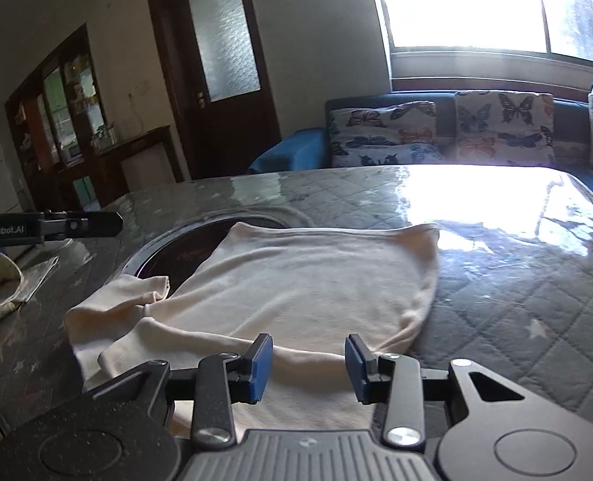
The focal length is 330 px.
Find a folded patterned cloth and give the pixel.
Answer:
(24, 284)

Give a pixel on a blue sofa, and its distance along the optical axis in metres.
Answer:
(439, 135), 1.677 metres

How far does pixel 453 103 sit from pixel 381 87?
0.47 metres

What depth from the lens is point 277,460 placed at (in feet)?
0.16

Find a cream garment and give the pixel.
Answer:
(308, 284)

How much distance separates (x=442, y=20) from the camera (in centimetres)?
202.2

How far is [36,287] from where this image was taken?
1.570ft

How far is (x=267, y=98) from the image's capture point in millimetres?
2114

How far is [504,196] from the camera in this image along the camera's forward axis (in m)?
0.43

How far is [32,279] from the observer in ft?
1.68

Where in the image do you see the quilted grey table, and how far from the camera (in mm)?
[527, 293], 249 mm

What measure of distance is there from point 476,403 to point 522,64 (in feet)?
9.46

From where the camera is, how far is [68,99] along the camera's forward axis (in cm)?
266.3

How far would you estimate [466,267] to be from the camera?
30.5 centimetres

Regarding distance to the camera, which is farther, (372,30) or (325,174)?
(372,30)

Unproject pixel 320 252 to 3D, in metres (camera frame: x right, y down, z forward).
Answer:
(0.028, 0.015, 0.381)

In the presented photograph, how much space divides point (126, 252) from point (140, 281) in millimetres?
178

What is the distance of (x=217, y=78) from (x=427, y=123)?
176.4cm

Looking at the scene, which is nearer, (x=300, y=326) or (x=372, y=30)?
(x=300, y=326)

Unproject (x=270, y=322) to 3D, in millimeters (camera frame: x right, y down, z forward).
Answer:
(-24, 74, 286)

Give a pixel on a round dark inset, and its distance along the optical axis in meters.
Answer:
(177, 253), 0.475 meters

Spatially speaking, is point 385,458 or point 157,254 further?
point 157,254

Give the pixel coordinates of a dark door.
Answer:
(221, 70)
